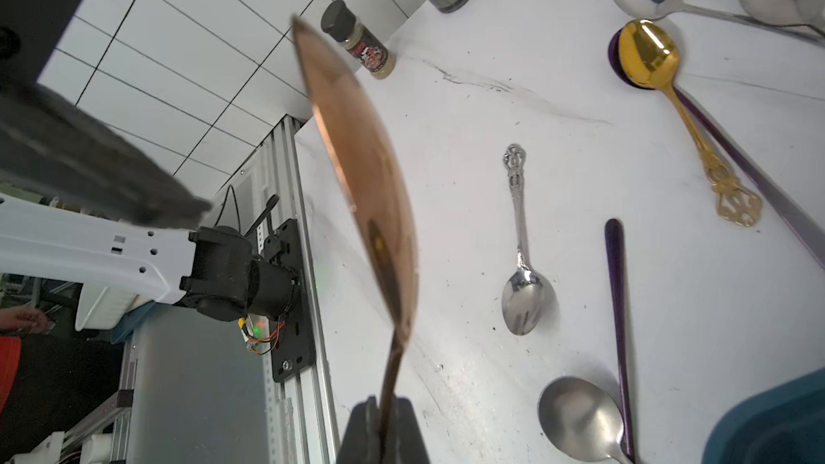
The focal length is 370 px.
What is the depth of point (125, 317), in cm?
82.5
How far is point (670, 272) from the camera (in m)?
0.254
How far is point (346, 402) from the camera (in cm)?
39.6
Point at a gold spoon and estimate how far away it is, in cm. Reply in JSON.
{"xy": [648, 46], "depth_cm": 29.0}
